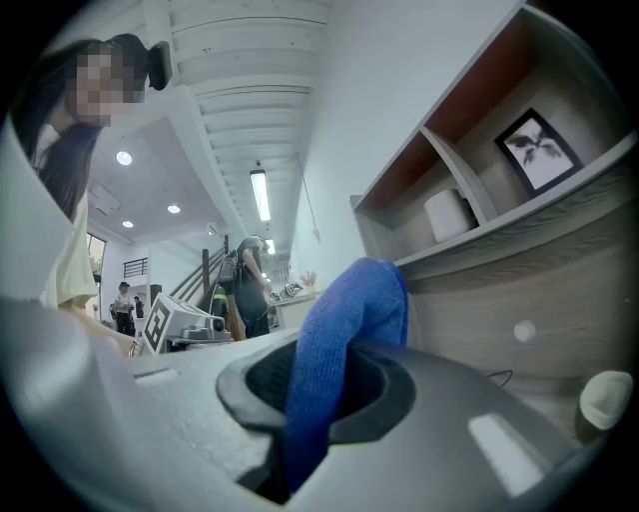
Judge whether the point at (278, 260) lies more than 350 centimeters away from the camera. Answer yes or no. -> yes
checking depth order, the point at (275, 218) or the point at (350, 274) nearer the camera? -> the point at (350, 274)
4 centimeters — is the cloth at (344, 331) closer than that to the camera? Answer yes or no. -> no
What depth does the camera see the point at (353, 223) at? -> ~85.0 centimeters
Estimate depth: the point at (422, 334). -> ~40.3 centimeters
